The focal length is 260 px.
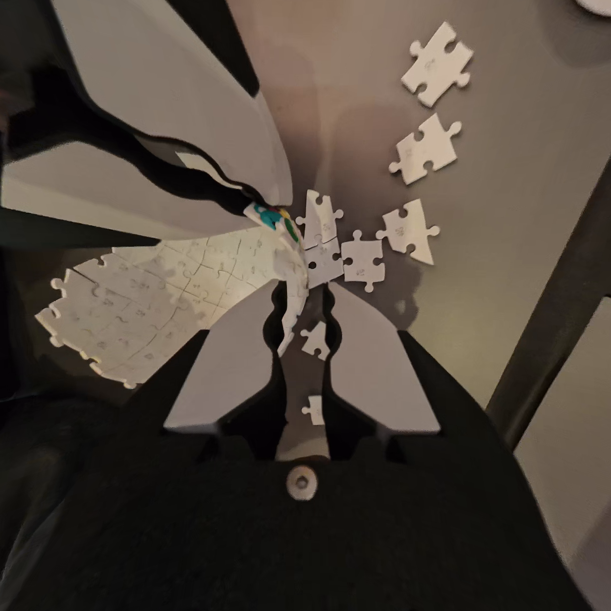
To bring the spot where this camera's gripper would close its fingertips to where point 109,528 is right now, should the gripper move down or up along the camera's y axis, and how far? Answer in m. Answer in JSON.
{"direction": "down", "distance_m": 0.048}

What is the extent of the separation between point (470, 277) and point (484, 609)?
153mm

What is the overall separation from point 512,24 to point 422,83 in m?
0.044

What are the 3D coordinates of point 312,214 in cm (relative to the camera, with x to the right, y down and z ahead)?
(0.5, -6.5, 18.3)

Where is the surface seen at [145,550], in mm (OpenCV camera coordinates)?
(-25, 39, 41)

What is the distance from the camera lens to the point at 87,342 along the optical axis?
140 millimetres

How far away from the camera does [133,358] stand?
0.157 metres

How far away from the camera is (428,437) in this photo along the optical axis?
0.201 ft

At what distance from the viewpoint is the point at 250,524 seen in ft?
0.144

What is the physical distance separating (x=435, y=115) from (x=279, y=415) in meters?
0.235

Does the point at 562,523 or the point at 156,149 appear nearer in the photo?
the point at 156,149

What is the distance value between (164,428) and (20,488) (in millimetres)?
295

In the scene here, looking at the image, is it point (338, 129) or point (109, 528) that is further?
point (338, 129)

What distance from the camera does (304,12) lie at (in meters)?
0.164

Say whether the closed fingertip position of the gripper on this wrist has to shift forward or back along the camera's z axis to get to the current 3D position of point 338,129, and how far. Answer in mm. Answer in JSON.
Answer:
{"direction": "forward", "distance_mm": 26}

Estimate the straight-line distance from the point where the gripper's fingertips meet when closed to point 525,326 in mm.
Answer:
130

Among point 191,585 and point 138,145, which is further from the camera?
point 138,145

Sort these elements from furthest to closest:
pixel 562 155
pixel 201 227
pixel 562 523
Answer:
pixel 562 523, pixel 562 155, pixel 201 227

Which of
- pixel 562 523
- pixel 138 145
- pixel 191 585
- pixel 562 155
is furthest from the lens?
pixel 562 523

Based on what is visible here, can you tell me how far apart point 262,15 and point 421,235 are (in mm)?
184

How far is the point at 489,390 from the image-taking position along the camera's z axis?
16.2cm

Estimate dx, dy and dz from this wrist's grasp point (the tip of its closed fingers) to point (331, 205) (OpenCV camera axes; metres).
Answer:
(0.018, -0.059, 0.036)

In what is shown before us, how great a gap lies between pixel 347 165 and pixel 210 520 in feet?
0.613

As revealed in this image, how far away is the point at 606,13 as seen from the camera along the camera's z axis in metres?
0.116

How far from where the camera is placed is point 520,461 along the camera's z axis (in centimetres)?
16.1

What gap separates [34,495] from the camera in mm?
217

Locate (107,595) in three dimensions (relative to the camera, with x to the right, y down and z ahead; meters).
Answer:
(-0.028, 0.042, 0.037)
